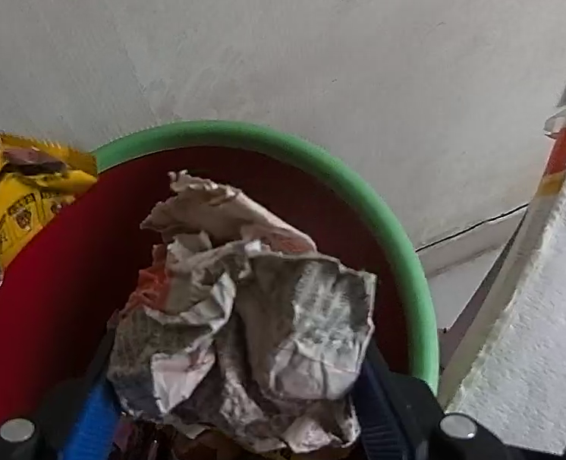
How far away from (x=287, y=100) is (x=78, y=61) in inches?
5.89

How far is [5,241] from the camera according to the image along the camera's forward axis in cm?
14.1

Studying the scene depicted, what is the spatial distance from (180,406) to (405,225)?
49.3 cm

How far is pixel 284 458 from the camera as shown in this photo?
28.1cm

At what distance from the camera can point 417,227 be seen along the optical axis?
22.46 inches

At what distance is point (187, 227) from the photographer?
11.8 centimetres

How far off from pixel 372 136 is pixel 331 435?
0.33 m

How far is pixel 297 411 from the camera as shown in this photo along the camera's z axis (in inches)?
3.74

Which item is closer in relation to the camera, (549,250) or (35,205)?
(35,205)

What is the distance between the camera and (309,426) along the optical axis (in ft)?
0.32

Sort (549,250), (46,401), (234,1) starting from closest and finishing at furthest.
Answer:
(46,401), (549,250), (234,1)

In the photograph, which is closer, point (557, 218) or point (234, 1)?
point (557, 218)

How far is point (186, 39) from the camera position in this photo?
256 millimetres

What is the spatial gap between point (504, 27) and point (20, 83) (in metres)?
0.36

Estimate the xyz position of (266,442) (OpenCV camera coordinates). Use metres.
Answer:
(-0.003, 0.047, 0.096)

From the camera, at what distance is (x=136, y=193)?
267 mm

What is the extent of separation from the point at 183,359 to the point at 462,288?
2.244 ft

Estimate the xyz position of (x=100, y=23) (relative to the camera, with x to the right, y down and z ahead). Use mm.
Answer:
(-99, -114, 225)

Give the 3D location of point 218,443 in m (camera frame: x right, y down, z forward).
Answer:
(-0.041, 0.144, 0.289)

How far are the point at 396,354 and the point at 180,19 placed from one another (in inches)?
8.21

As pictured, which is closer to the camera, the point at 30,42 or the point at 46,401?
the point at 46,401

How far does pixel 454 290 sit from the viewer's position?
69.3 cm

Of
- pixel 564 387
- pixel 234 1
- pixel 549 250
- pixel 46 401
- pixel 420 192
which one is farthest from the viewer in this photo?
pixel 420 192
